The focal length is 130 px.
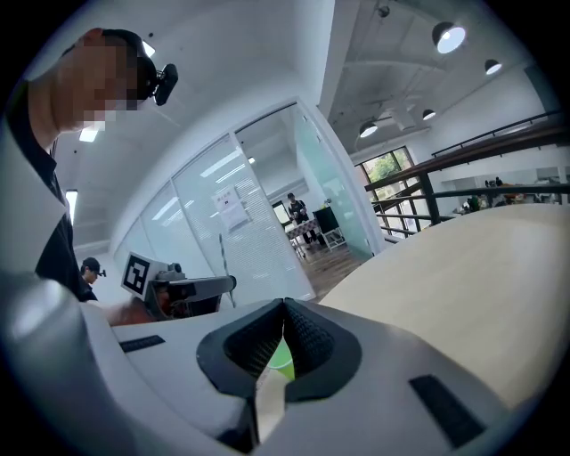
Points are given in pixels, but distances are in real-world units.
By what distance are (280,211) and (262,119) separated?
284.2 centimetres

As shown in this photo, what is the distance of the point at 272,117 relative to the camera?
1.466 m

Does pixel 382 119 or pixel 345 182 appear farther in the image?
pixel 382 119

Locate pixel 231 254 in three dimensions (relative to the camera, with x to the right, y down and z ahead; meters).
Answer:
(-0.684, 0.292, 1.634)

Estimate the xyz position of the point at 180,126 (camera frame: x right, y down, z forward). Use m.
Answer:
(-1.603, -1.602, 1.444)

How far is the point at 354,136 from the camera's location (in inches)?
143.32

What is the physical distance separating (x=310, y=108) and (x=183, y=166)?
5.979 ft

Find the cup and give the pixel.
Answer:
[280, 358]

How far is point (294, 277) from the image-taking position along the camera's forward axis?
1616 millimetres

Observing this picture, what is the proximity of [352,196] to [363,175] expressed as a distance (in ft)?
14.999

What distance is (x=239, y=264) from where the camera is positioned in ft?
5.404

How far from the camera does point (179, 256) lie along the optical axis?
1.709 m

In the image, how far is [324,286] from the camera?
1770mm

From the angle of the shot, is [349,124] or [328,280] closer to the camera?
[328,280]

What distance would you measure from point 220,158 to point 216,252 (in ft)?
3.925

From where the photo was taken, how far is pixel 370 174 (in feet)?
15.562

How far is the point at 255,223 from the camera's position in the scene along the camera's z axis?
5.098 ft
